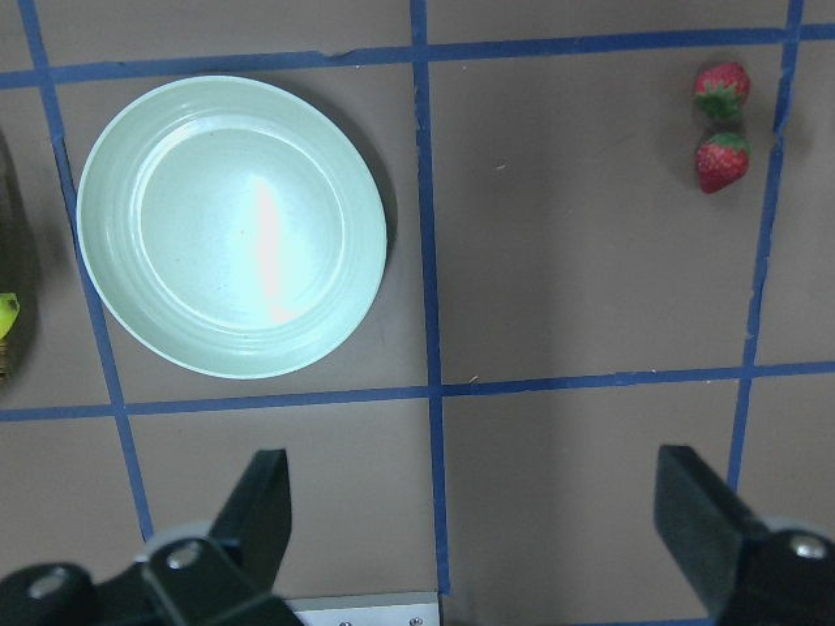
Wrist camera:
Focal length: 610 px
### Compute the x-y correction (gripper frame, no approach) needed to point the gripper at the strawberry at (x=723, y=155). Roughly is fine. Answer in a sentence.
Shift 17 cm to the right and 9 cm up.

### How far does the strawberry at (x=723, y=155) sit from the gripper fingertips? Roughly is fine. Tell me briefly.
32 cm.

